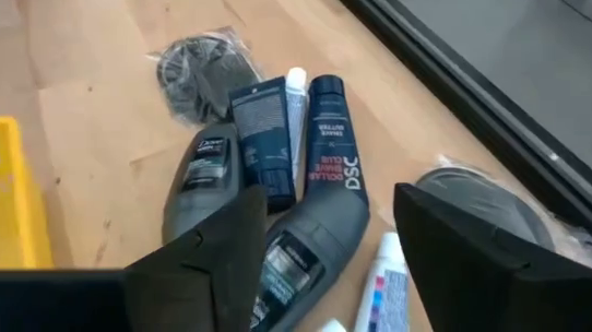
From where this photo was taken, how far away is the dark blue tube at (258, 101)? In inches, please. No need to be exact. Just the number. 10
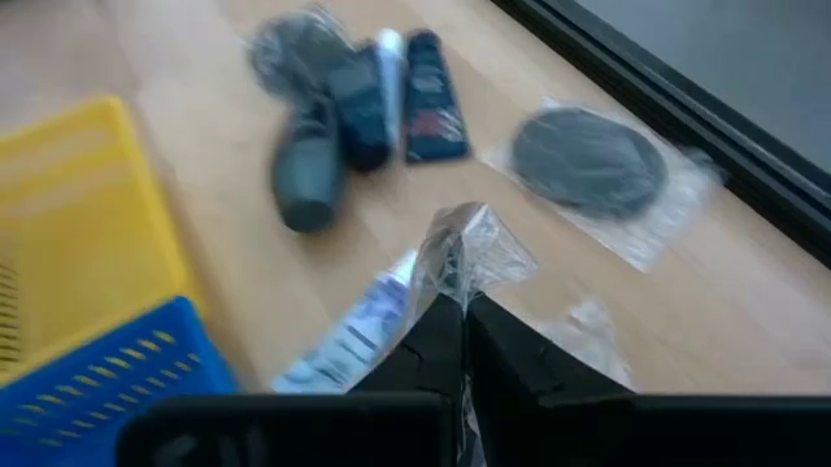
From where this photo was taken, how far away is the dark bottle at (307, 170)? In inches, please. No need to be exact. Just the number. 9
